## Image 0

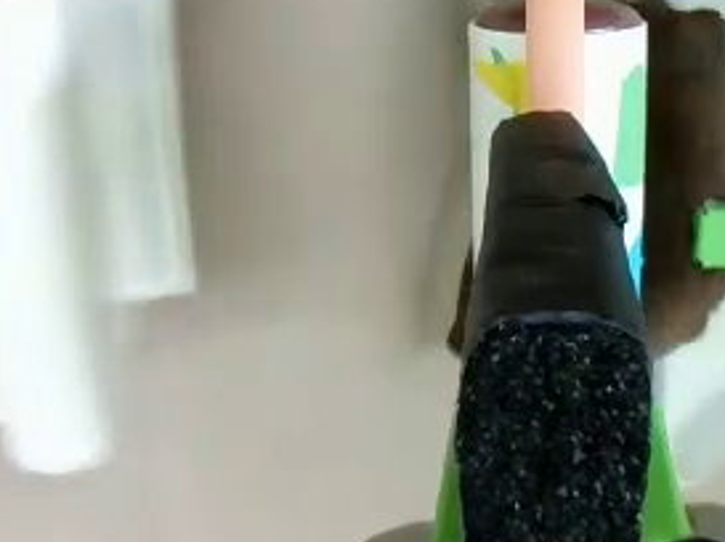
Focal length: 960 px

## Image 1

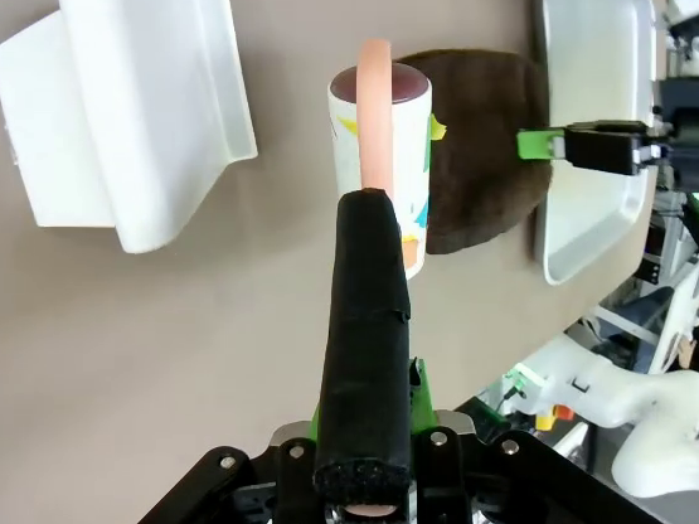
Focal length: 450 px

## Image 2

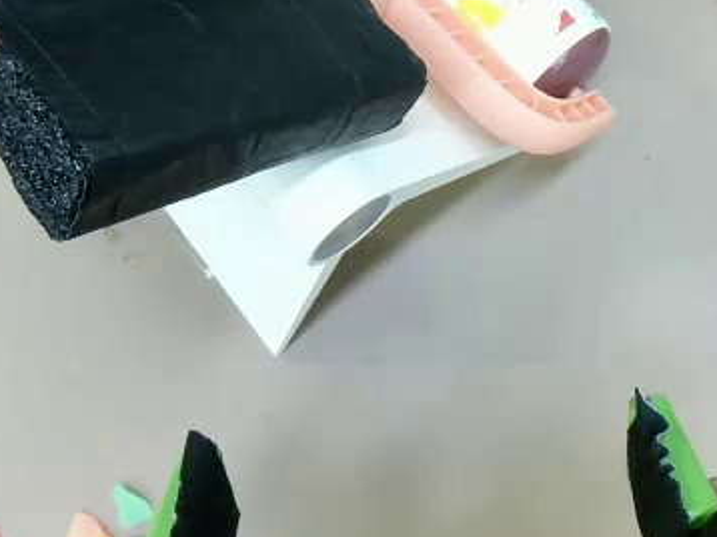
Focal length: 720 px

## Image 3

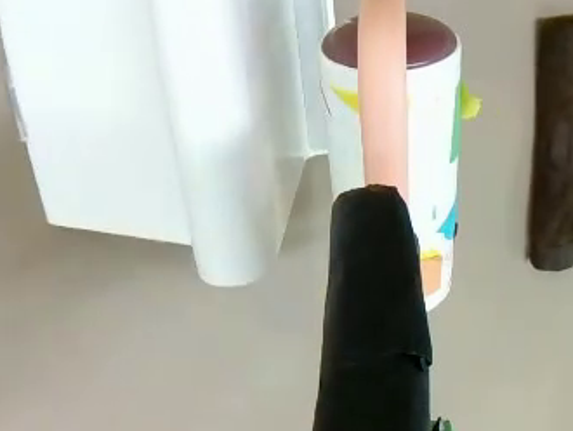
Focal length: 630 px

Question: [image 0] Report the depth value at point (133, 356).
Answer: Approx. 32.6 cm

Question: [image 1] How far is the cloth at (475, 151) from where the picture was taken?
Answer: Approx. 36.2 cm

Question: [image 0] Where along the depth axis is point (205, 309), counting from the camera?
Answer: Approx. 34.4 cm

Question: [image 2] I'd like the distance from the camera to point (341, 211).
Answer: Approx. 15.2 cm

